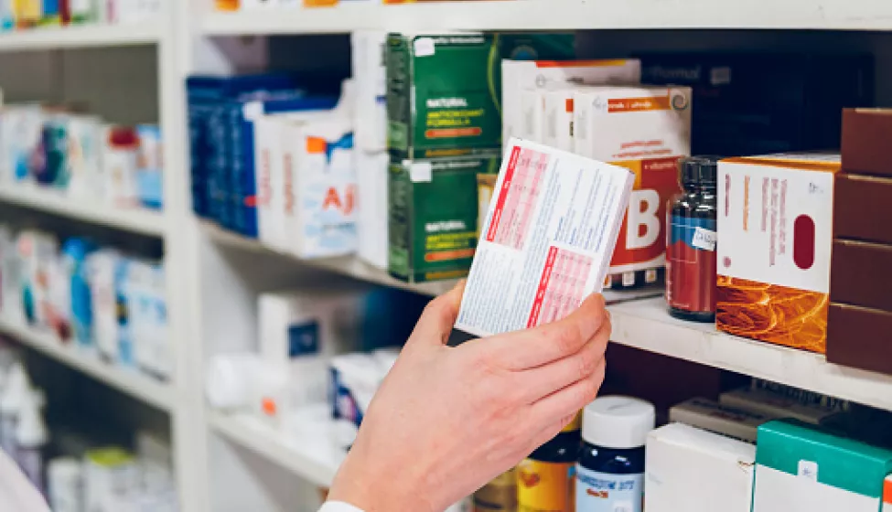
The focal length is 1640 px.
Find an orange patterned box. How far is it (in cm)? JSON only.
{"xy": [776, 247], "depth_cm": 100.2}
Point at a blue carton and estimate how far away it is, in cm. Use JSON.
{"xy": [217, 132], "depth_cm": 147.5}
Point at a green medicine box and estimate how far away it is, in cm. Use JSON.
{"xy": [435, 216], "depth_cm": 123.1}
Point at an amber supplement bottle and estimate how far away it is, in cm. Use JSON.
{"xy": [692, 242], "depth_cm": 105.6}
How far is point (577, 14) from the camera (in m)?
1.108
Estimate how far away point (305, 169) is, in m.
1.324
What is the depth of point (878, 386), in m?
0.956
